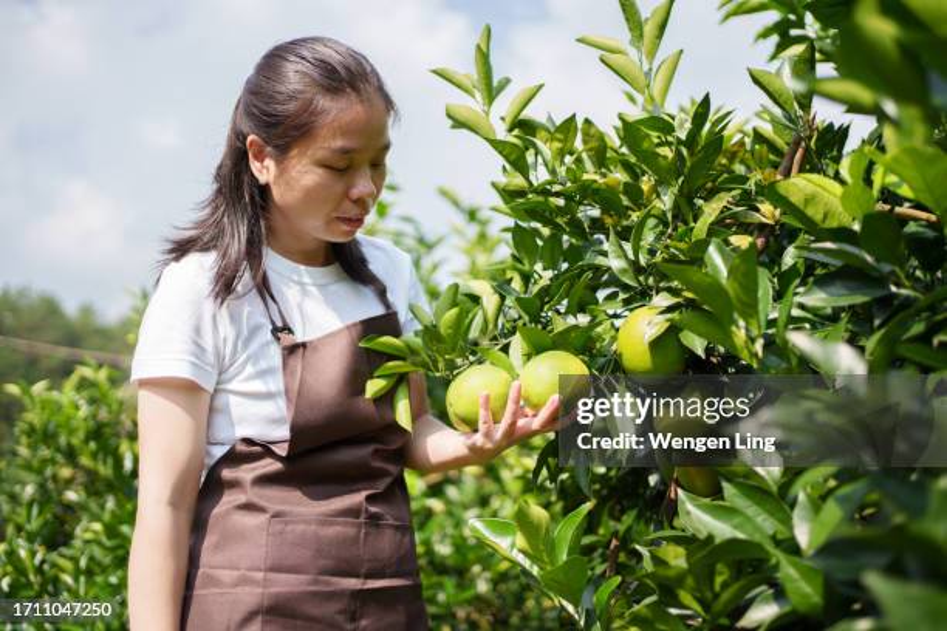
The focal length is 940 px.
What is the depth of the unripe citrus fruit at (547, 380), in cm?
104.8
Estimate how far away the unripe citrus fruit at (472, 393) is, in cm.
110.5
